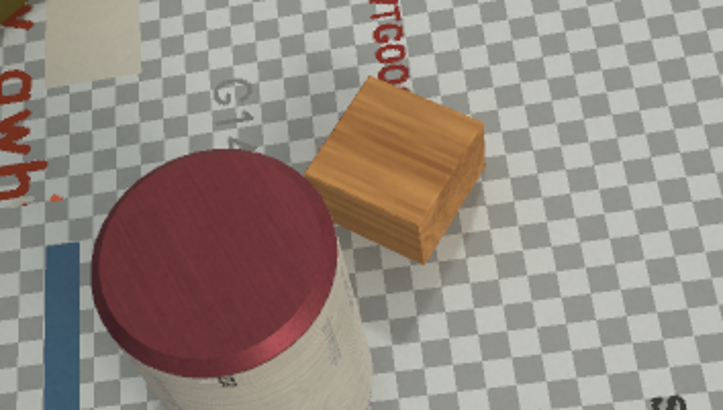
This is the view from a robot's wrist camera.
Of the can located at 235,309 and the block located at 399,168, the one with the larger depth is the block.
Looking at point 223,374 and point 483,400, the camera sits closer to point 223,374.
The range from the camera to point 178,166 is 37.3 cm.
Point 113,215 appears at a camera distance of 36.8 cm.
In this image, the depth of point 97,272 is roughly 36.1 cm.
Point 148,192 sits 37.0 cm from the camera.
Measured from the camera, point 335,209 is 46.9 cm away.
